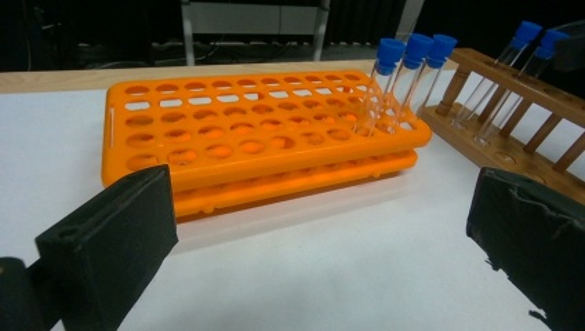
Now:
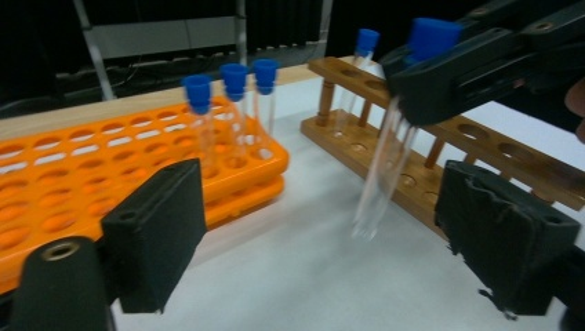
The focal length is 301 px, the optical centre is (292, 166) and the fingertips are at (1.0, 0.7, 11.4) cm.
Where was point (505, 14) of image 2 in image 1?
out of view
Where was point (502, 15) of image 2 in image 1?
out of view
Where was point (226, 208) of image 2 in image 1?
[367, 169]
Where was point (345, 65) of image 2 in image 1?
[485, 57]
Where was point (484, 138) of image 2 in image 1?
out of view
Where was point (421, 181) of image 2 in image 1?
[551, 183]
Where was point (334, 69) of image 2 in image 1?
[478, 59]
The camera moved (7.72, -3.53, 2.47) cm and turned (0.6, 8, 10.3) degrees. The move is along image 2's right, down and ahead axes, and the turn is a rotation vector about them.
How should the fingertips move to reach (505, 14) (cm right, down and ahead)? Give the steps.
Match in image 1: out of view, so can't triangulate
Depth ≈ 13.1 cm
Right of the camera ≈ 9.4 cm
Down from the camera ≈ -6.7 cm
From the fingertips = (right, down, depth) - fingertips = (9.4, -6.7, 13.1) - (1.0, 0.7, 11.4) = (8.4, -7.4, 1.7) cm
Between the fingers? no
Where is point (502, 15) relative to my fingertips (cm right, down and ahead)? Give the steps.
Match in image 1: out of view, so can't triangulate
Depth ≈ 13.1 cm
Right of the camera ≈ 9.3 cm
Down from the camera ≈ -6.6 cm
From the fingertips = (right, down, depth) - fingertips = (9.3, -6.6, 13.1) - (1.0, 0.7, 11.4) = (8.3, -7.3, 1.7) cm
Between the fingers? no
